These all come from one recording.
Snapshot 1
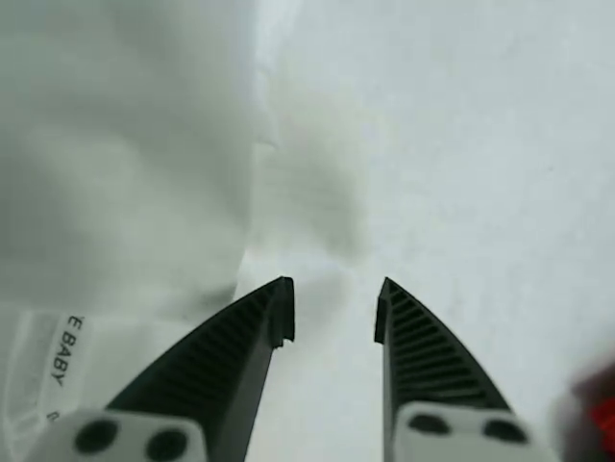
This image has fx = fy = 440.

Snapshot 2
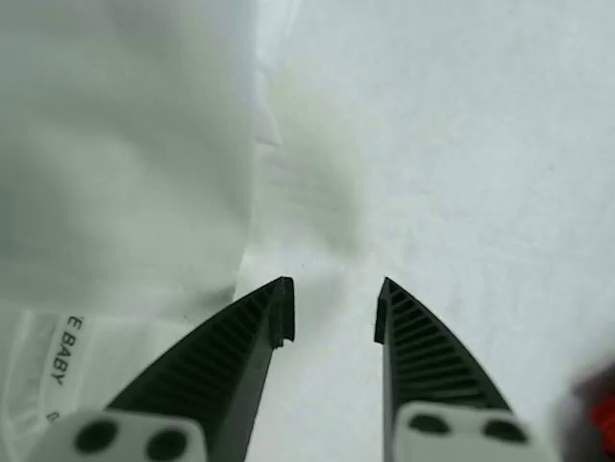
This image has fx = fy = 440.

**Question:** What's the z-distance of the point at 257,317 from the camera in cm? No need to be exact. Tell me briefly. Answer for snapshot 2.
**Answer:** Measured from the camera, the point at 257,317 is 11cm away.

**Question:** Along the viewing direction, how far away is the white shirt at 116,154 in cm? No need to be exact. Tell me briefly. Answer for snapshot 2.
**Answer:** The estimated depth of the white shirt at 116,154 from the camera is 13cm.

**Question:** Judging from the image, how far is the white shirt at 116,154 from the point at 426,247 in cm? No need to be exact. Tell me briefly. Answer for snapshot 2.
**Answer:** Between the white shirt at 116,154 and the point at 426,247, the distance is 10cm.

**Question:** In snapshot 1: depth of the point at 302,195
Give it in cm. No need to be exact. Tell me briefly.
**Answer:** The range from the camera to the point at 302,195 is 13cm.

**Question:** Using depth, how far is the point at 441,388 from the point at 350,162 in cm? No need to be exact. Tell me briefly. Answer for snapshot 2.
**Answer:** Straight-line distance, the point at 441,388 to the point at 350,162: 7cm.

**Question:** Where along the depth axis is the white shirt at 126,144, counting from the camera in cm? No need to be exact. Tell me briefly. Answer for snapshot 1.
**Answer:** The white shirt at 126,144 sits 13cm from the camera.

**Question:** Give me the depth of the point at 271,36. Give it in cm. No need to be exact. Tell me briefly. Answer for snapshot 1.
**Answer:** Looking through the camera, the point at 271,36 is about 12cm away.

